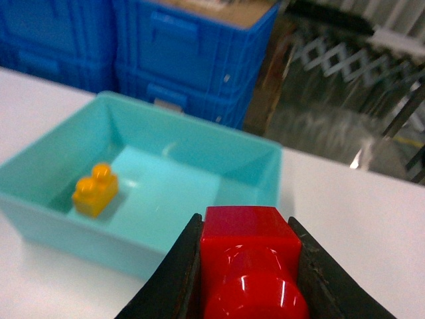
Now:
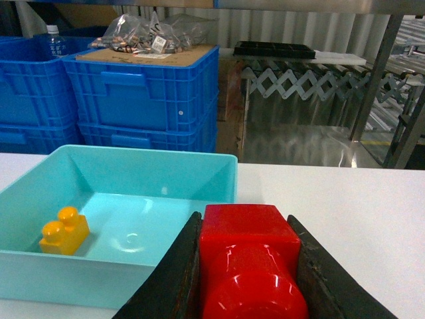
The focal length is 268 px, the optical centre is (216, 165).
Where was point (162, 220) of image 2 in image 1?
[190, 194]
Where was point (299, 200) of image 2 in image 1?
[327, 201]
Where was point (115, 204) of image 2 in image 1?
[145, 164]
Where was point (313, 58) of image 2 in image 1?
[371, 36]
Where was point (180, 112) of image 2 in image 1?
[226, 78]
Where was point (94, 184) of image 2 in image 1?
[127, 138]
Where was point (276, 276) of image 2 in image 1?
on the gripper
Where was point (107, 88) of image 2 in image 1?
[154, 31]
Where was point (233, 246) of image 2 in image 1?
moved
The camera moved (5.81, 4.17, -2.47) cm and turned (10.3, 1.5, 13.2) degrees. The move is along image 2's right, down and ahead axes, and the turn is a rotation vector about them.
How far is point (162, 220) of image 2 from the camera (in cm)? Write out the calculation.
Match in image 1: (190, 194)
Lens distortion: small
Without the rotation = (190, 194) rotated by (-10.3, -1.5, -13.2) degrees = (195, 250)
Disparity in x = 195 - 162 = 33 px
Pixels from centre = 195 - 216 = -21 px
Depth = (focal length * move right - pixels from centre * move ahead) / disparity = (268 * 5.81 - (-21) * (-2.47)) / 33 = (1557.08 - 51.87) / 33 = 1505.21 / 33 = 45.6 cm
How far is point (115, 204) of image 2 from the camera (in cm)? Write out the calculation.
Match in image 1: (145, 164)
Lens distortion: small
Without the rotation = (145, 164) rotated by (-10.3, -1.5, -13.2) degrees = (143, 230)
Disparity in x = 143 - 115 = 28 px
Pixels from centre = 143 - 216 = -73 px
Depth = (focal length * move right - pixels from centre * move ahead) / disparity = (268 * 5.81 - (-73) * (-2.47)) / 28 = (1557.08 - 180.31) / 28 = 1376.77 / 28 = 49.2 cm
